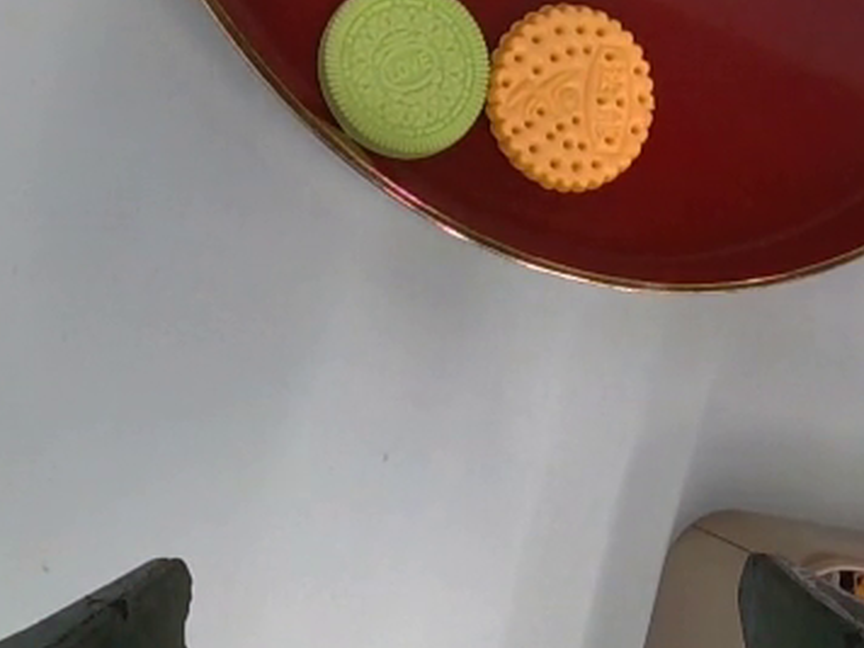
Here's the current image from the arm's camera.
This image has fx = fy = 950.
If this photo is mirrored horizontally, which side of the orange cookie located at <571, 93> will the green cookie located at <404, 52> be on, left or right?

right

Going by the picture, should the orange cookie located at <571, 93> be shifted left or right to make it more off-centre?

right

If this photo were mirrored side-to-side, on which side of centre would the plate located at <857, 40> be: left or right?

left

